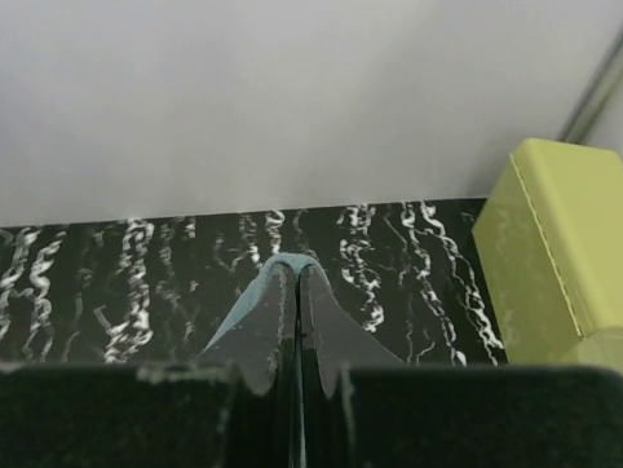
What's the range from the camera to the point at column 124, row 351 (centimetres)? A rough figure will do.
66 cm
At what distance from the camera does the point at column 411, row 54 appear (centimetres)? A rough figure will do.
62 cm
Is the wall seen at column 210, row 26 nearer the camera than the point at column 366, row 409 is? True or false?
False
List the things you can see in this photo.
gripper, blue-grey cloth, black marbled surface, yellow box-like object, pale wall
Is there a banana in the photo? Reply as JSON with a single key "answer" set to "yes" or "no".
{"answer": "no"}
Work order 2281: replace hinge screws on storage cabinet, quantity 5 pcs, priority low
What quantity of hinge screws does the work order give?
5 pcs
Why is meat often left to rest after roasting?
Resting lets the juices settle back into the meat so fewer run out when it is cut.
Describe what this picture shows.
A dark gripper is at a piece of blue-grey cloth over a black surface with white marbling, with a yellow box-like object to the right and a pale wall behind.
